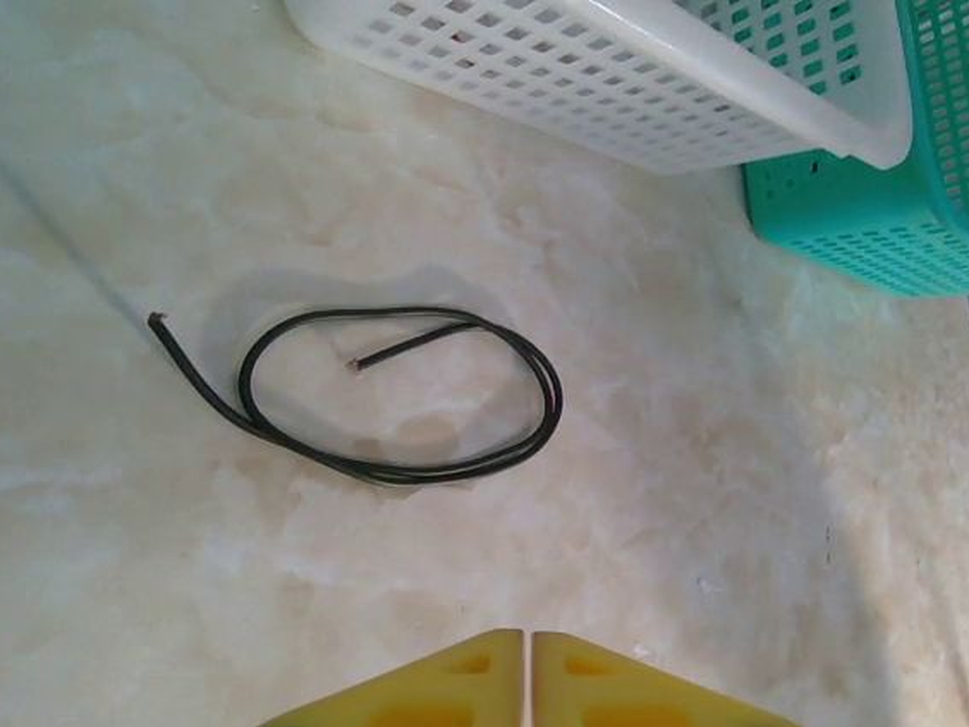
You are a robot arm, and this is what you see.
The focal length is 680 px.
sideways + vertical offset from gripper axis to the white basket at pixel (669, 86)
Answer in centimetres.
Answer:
Right by 4.7 centimetres, up by 7.3 centimetres.
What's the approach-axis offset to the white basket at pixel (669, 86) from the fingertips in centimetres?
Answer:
18.3 centimetres.
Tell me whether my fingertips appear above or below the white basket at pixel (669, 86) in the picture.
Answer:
Below.
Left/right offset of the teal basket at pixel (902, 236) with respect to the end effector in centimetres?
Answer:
Right by 19.1 centimetres.
